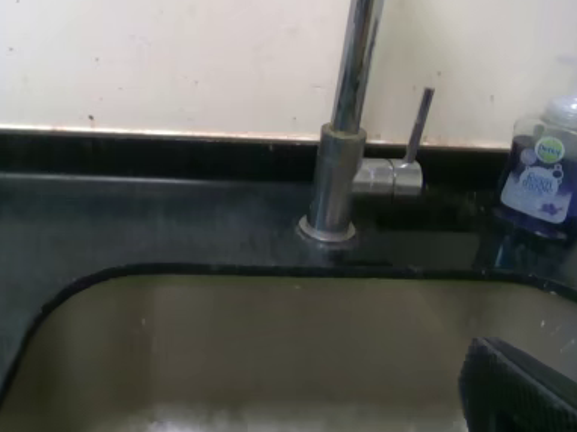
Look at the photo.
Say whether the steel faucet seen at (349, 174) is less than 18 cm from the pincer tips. No
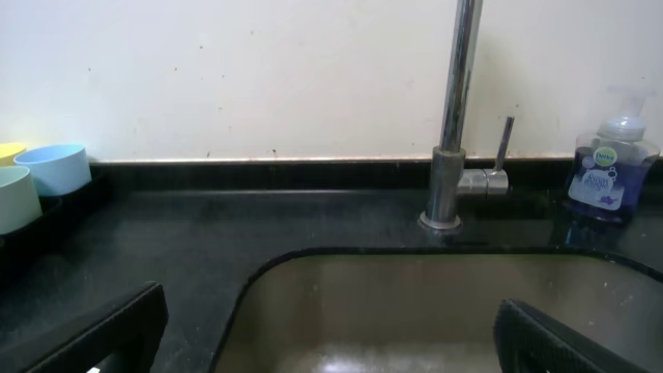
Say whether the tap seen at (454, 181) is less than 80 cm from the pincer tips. Yes
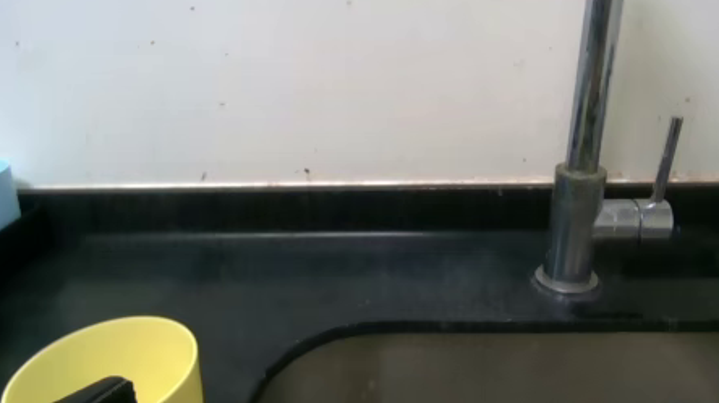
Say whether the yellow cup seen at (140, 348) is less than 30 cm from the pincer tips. Yes
